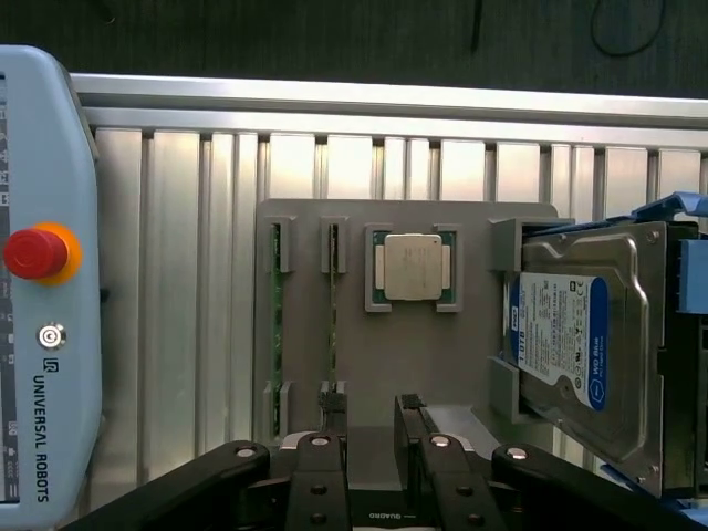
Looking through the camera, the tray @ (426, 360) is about 30 centimetres away.
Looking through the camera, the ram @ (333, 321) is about 29 centimetres away.
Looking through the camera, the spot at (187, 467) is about 9 centimetres away.
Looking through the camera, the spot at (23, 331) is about 26 centimetres away.
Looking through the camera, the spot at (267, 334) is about 30 centimetres away.
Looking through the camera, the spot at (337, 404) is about 14 centimetres away.
